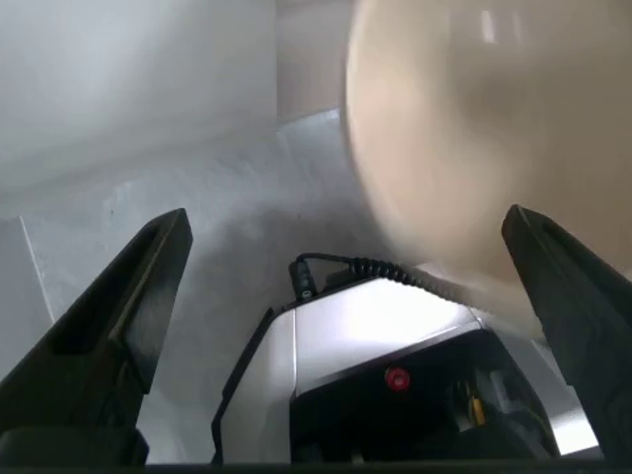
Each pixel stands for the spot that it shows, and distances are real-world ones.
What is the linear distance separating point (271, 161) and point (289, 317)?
0.318m

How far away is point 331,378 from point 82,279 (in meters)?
0.446

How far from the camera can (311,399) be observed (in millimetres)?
473

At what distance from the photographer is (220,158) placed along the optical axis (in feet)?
2.300

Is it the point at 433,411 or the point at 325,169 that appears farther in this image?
the point at 325,169

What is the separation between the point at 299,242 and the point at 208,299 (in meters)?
0.178

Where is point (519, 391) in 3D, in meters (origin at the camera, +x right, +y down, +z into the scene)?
(0.232, 0.177, 0.483)

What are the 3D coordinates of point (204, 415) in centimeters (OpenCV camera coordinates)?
(-19.3, 30.8, 73.2)

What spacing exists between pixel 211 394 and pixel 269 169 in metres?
0.396

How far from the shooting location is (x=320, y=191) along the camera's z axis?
2.394 ft

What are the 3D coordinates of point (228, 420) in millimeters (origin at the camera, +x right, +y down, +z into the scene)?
(-99, 208, 480)

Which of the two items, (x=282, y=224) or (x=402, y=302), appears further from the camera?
(x=282, y=224)

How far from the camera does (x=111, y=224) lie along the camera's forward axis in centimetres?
67.9

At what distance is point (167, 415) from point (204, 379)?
8.7 cm

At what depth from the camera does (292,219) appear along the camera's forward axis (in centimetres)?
72.4

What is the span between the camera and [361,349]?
1.589 feet

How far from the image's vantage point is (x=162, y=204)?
690 mm

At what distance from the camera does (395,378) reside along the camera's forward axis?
48.0 cm

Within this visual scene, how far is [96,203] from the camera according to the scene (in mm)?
673

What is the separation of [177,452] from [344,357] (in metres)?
0.442

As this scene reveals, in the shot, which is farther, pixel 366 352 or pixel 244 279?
pixel 244 279
